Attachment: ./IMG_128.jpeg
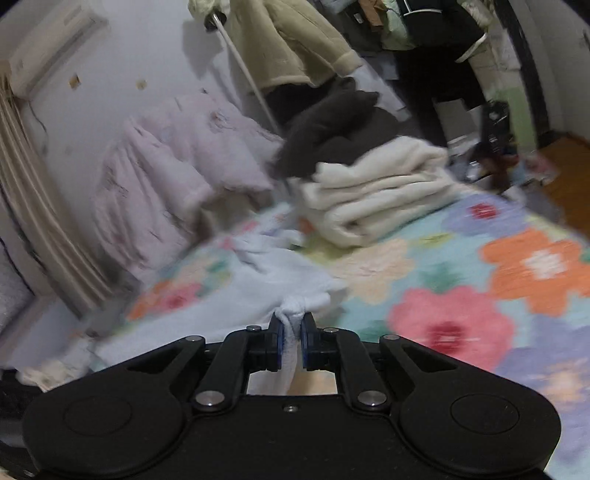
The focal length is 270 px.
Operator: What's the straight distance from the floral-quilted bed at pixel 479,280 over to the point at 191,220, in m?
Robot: 0.897 metres
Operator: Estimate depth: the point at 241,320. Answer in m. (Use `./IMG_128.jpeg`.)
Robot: 0.430 metres
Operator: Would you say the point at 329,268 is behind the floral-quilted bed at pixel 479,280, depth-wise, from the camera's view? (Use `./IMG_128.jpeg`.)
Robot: yes
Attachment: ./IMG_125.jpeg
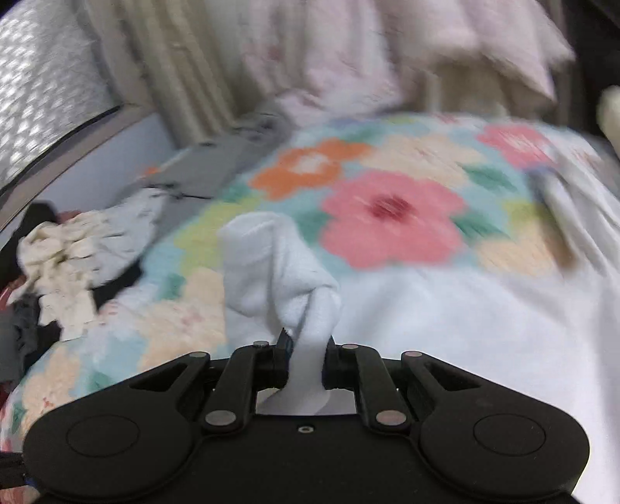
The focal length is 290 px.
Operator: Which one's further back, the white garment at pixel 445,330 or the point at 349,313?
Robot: the point at 349,313
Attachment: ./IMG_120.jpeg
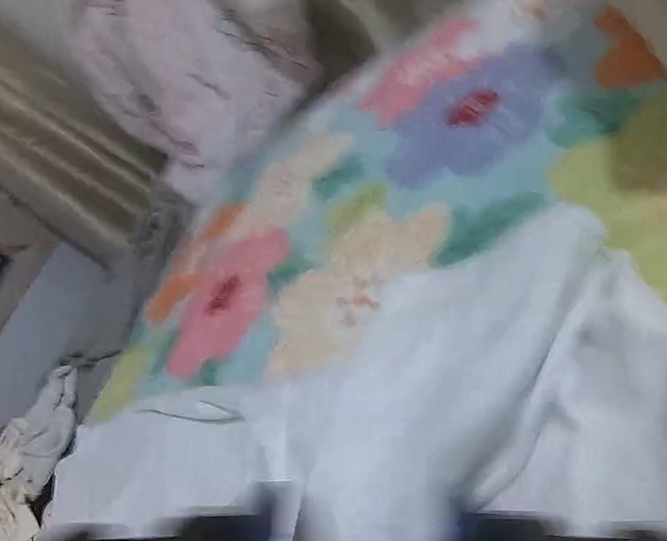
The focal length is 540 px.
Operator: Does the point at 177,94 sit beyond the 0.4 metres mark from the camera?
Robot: yes
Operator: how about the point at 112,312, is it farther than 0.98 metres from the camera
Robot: no
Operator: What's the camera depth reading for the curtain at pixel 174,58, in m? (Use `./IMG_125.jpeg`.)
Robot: 0.783 metres
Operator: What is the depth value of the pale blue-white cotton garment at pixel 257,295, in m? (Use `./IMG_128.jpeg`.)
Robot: 0.464 metres
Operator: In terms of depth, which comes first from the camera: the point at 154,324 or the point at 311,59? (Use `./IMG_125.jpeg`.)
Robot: the point at 154,324
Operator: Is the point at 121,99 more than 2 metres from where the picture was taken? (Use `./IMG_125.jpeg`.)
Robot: no
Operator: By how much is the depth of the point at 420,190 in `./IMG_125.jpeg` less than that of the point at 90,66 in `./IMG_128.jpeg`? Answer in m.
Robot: 0.700 metres
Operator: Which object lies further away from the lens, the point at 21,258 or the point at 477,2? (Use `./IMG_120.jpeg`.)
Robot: the point at 21,258
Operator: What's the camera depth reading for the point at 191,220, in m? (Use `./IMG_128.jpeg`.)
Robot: 0.941 metres
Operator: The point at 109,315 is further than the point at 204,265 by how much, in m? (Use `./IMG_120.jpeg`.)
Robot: 0.142 metres
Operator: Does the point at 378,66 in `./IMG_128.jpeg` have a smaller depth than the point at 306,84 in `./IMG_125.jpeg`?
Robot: no
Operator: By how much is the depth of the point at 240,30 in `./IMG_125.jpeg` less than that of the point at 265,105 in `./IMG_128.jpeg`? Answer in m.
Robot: 0.426 metres
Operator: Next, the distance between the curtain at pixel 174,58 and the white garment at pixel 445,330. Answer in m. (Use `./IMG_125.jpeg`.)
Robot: 1.178 metres
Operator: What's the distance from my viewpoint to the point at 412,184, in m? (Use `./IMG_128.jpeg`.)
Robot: 0.425 metres
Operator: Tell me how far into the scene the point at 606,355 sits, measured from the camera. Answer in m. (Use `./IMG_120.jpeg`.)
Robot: 0.153 metres
